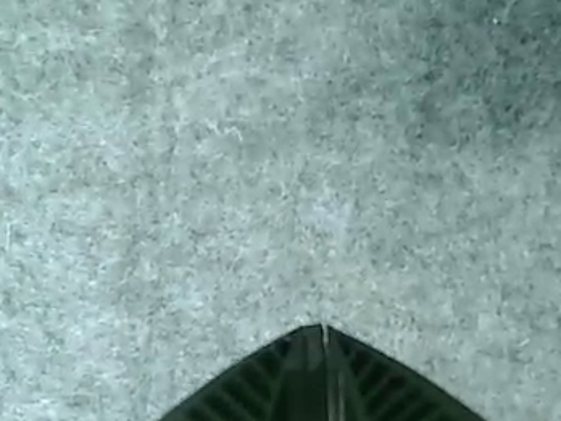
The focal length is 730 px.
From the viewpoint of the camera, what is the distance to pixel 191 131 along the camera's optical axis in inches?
6.96

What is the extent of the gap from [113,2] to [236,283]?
72 mm

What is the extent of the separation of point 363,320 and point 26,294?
0.287 feet

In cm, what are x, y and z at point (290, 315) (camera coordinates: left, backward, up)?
(-0.3, -18.8, -2.7)

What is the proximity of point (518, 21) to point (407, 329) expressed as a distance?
0.263 feet

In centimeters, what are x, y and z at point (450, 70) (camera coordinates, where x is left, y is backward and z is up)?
(-3.9, -16.4, 3.2)

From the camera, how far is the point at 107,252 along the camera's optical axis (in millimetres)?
190

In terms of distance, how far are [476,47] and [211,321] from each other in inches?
3.77

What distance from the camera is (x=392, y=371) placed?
11.8 cm

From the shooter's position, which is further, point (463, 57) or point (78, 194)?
point (78, 194)

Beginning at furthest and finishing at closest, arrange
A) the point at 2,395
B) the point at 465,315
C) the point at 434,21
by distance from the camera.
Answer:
the point at 2,395 > the point at 465,315 > the point at 434,21

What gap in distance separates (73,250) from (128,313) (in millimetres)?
21

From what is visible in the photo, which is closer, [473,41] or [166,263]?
[473,41]

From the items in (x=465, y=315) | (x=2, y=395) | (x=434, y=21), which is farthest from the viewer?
(x=2, y=395)

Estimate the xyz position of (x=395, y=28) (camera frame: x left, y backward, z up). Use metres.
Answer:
(-0.026, -0.163, 0.041)

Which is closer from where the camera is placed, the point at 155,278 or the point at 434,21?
the point at 434,21

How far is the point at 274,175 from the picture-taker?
17.7 cm

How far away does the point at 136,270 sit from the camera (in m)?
0.191

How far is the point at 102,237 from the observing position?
0.620ft

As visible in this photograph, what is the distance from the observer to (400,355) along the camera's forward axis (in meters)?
0.188

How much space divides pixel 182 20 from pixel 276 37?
0.021 metres

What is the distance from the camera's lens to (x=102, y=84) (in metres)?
0.176

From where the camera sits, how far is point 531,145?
16.8 centimetres
